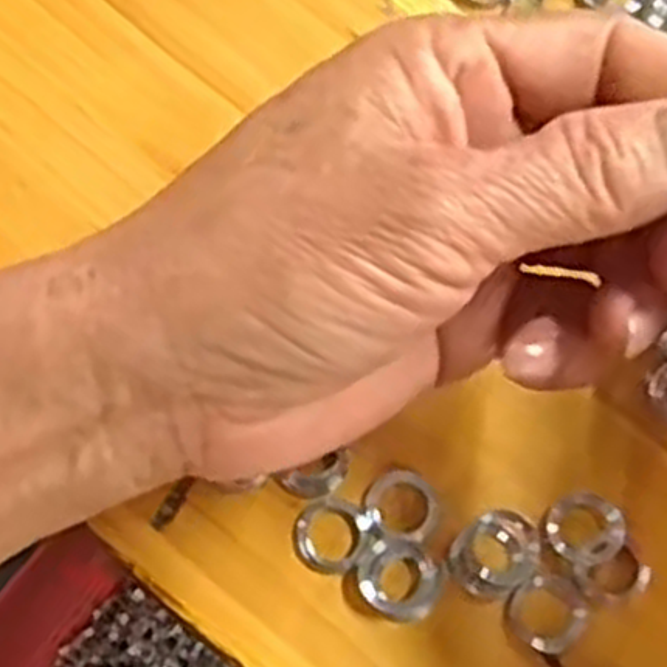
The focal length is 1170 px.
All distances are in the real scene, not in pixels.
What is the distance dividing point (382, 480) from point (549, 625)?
0.050 metres

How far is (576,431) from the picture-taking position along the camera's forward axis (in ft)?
0.923

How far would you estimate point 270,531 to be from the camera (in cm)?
27.0

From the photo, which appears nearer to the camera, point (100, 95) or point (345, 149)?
point (345, 149)

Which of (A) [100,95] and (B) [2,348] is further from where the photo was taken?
(A) [100,95]

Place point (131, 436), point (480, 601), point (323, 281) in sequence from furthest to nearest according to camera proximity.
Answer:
point (480, 601) → point (131, 436) → point (323, 281)

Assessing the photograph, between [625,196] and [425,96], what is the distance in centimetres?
3.9

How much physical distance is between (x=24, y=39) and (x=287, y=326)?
0.471 feet

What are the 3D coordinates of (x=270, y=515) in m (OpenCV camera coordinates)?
(-0.015, 0.042, 0.271)

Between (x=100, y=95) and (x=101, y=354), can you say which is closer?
(x=101, y=354)

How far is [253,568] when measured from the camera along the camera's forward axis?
26.9 cm

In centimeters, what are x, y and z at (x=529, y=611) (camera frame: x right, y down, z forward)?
(4.5, 6.4, 27.2)

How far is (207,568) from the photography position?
0.269 m

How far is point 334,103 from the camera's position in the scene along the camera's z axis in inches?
8.07

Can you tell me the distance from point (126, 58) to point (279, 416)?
5.04 inches

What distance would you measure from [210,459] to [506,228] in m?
0.068

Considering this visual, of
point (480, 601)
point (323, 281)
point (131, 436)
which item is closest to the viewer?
point (323, 281)

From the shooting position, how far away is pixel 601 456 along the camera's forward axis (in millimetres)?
281

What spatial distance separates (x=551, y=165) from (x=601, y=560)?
0.112 metres

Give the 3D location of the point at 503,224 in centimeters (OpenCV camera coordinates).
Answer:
(2.8, -1.8, 19.5)

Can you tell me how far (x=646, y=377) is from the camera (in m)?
0.280

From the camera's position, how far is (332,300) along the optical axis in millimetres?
191

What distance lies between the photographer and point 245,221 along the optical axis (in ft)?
0.640
